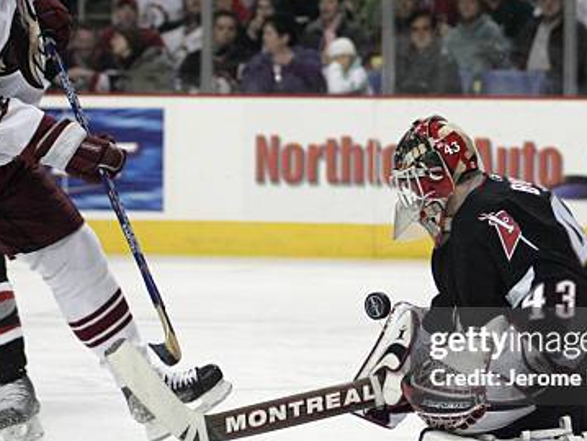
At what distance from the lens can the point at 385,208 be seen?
17654mm

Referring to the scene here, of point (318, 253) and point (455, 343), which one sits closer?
point (455, 343)

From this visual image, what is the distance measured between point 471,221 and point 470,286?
0.13 m

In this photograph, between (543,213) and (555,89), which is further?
(555,89)

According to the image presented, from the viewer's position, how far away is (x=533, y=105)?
57.1ft

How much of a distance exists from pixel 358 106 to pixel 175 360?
26.9ft

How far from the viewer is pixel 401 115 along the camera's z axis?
17.7 metres

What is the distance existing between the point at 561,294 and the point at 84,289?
1.95 m

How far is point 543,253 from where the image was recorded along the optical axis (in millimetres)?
7384

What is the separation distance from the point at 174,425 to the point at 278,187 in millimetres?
9637

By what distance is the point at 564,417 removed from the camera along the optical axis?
7.55 m

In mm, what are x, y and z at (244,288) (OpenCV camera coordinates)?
(-191, 264, 15501)

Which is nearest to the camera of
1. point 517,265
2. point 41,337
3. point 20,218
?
point 517,265

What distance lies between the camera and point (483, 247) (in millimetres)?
7365

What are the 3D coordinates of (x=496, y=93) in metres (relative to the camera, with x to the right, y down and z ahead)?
(0.89, -0.56, 17.53)

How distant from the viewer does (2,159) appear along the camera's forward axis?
344 inches

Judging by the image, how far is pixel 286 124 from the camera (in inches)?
705

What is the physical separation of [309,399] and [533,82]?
980 cm

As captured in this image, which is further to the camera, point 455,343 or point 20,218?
point 20,218

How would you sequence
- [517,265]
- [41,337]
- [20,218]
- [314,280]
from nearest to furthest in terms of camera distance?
[517,265], [20,218], [41,337], [314,280]

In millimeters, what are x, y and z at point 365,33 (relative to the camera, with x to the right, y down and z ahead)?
(324, -842, 17907)

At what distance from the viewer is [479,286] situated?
290 inches

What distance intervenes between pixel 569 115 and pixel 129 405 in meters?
8.85
